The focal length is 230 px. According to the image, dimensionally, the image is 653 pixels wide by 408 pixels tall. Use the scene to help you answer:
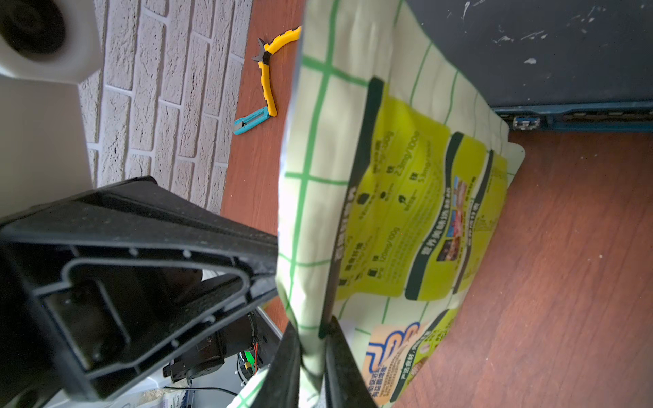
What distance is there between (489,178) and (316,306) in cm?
14.1

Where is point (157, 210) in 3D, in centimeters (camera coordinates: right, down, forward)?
(-5.9, 0.4, 8.6)

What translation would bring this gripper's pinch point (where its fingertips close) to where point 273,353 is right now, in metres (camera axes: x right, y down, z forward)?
(-0.074, 0.188, 0.289)

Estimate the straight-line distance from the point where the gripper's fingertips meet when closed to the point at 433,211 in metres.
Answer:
0.07

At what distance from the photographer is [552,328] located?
16.7 centimetres

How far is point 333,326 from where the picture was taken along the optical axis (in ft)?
0.27

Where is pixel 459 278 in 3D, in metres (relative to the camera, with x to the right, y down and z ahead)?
(0.094, 0.047, 0.149)

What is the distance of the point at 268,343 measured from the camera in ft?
1.30

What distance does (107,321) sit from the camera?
0.287 feet

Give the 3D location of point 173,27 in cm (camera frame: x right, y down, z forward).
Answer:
(-31.6, -36.2, 51.2)

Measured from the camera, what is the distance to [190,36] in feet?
1.76

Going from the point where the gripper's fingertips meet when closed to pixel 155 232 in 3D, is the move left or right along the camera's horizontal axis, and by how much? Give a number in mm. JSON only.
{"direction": "left", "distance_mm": 59}

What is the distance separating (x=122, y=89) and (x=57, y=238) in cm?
57.5

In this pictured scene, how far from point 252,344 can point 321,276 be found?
1.428 feet

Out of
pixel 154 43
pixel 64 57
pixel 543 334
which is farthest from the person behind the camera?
pixel 154 43

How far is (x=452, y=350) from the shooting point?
21.1 centimetres

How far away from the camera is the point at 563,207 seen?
0.17 m

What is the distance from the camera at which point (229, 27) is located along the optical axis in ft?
1.92

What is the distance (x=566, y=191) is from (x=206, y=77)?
0.67m

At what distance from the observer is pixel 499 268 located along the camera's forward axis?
0.19 metres

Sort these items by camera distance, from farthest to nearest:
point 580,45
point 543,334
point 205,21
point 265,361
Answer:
point 205,21, point 265,361, point 543,334, point 580,45

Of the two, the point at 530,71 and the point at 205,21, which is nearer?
the point at 530,71

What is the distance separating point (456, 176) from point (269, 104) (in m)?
0.39

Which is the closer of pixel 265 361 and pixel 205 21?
pixel 265 361

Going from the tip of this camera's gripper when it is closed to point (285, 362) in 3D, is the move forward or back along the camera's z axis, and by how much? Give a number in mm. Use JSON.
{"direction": "back", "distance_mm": 24}

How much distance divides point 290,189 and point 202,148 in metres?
0.63

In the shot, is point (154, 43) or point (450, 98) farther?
point (154, 43)
